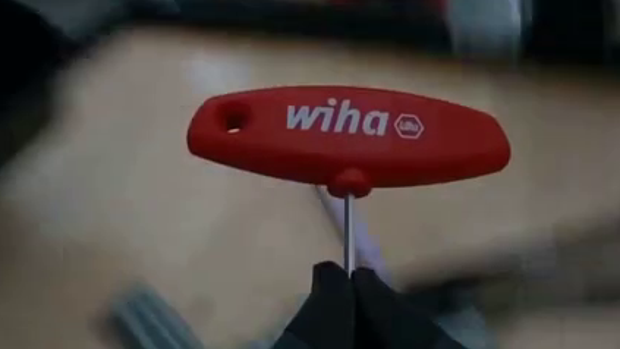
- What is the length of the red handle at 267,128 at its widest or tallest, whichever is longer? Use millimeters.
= 78
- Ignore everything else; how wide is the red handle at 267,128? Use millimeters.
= 26
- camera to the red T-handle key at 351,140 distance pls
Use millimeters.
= 113
